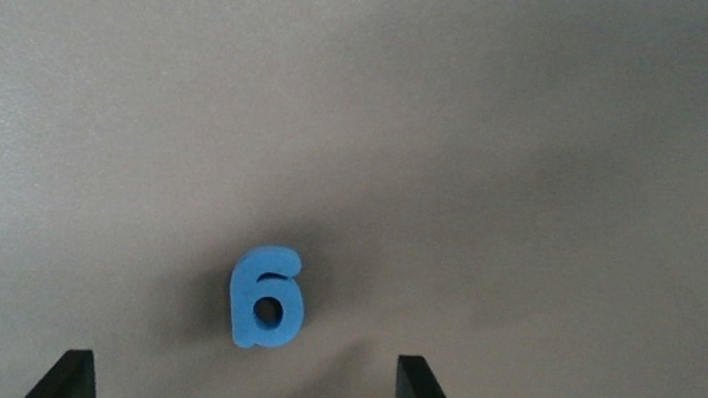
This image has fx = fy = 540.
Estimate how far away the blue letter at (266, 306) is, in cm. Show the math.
Real span ≈ 3.3 cm
Edges: (263, 246), (269, 345)
Span in pixels = sqrt((269 - 263)^2 + (345 - 246)^2) = 99 px
Distance from the camera = focal length * real span / span in pixels = 540 * 3.3 / 99 = 18.0 cm
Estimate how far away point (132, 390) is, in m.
0.186
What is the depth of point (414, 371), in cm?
13.9
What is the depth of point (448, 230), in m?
0.179
